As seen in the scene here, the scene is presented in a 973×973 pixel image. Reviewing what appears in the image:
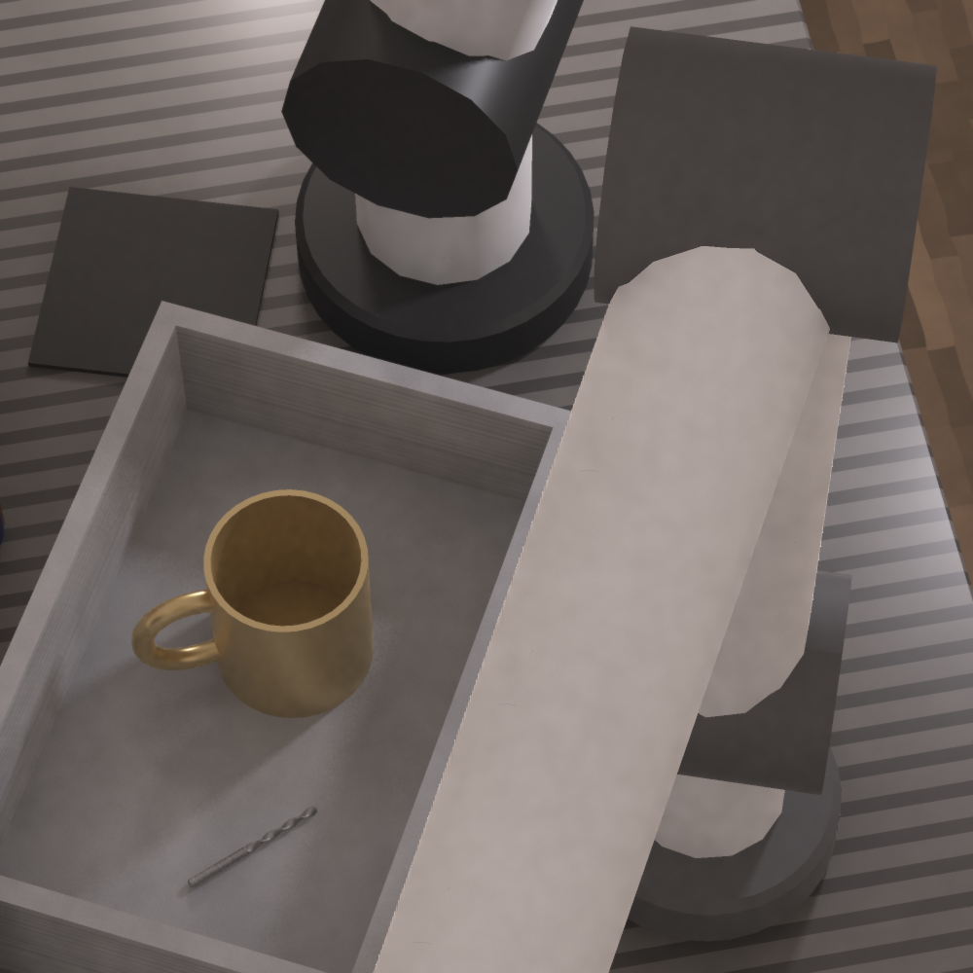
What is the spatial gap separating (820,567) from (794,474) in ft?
1.335

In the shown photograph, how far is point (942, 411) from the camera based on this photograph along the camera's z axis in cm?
256.7

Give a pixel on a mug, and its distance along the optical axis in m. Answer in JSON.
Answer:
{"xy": [277, 584], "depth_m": 1.695}

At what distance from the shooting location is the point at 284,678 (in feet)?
5.355

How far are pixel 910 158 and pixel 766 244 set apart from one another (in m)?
0.051

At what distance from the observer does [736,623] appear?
140.2 centimetres

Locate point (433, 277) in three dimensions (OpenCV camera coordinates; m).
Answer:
(-0.025, -0.097, 1.742)

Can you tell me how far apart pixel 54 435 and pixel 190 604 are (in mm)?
168

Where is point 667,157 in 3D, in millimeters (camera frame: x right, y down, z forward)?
(56, -101, 1149)

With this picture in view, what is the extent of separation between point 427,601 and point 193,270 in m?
0.215

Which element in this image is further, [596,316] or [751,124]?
[596,316]

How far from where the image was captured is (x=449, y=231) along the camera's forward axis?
171.0cm

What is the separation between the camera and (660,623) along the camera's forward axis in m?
1.140

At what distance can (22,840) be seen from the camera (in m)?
1.633

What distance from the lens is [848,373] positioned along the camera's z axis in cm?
176.1

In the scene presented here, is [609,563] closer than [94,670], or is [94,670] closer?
[609,563]

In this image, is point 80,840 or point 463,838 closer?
point 463,838

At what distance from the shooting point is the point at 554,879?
1.128 metres
